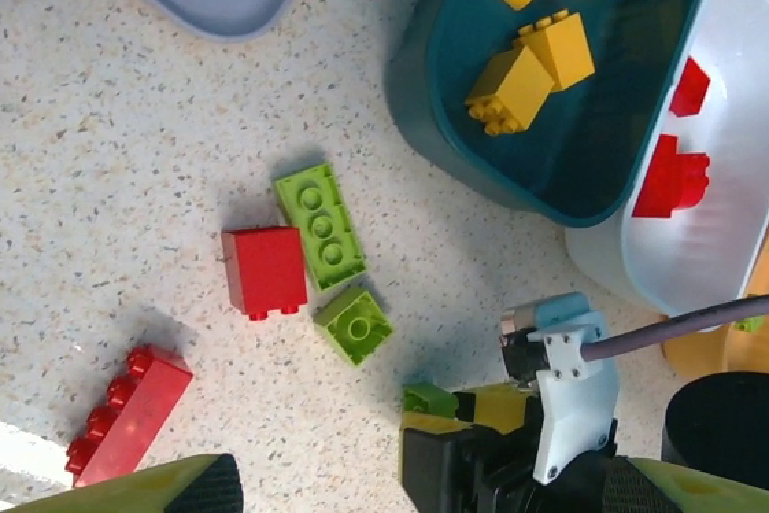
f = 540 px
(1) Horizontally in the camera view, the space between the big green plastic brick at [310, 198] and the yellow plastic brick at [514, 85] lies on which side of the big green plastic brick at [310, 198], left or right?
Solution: right
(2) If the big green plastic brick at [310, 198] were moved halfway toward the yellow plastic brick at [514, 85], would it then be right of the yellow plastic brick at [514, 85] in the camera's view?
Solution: no
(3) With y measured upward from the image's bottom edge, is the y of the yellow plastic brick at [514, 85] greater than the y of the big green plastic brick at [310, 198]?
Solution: yes
